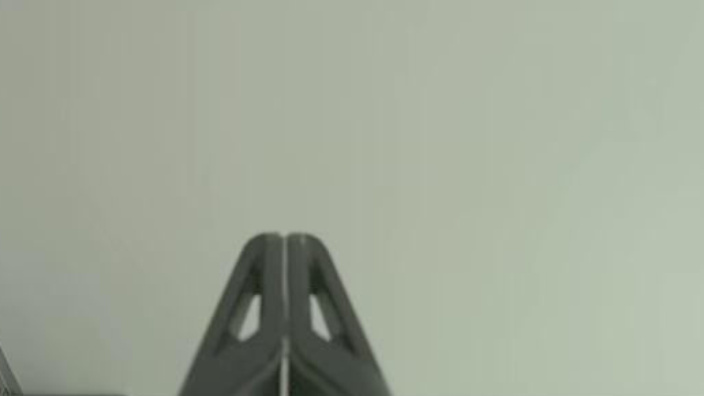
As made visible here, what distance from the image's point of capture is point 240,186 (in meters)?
0.666

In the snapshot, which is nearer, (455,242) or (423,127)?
(423,127)

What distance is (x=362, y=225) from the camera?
0.701 m

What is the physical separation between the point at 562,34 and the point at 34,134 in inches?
19.11

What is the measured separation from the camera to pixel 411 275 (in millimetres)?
745

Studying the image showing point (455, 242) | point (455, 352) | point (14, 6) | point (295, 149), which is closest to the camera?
point (14, 6)

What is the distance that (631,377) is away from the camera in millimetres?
854

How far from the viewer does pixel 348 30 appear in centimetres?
57.1

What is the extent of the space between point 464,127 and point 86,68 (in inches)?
13.67

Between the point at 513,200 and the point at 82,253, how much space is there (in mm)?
460

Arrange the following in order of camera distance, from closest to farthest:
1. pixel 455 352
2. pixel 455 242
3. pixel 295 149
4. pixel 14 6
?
1. pixel 14 6
2. pixel 295 149
3. pixel 455 242
4. pixel 455 352

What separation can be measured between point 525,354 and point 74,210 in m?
0.550

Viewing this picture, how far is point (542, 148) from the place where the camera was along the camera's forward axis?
64.5cm

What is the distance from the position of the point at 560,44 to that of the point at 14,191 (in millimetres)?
541

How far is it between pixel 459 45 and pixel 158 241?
36.6cm

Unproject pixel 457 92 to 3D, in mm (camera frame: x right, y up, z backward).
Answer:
(93, 94, -609)

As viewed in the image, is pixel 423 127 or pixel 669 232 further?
pixel 669 232

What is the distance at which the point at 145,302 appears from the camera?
762mm

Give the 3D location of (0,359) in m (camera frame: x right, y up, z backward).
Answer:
(-0.457, -0.212, -0.819)

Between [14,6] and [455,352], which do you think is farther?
[455,352]

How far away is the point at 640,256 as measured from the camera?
72.9cm

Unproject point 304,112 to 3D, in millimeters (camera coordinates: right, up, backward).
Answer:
(-42, 79, -618)

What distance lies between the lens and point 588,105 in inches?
24.33
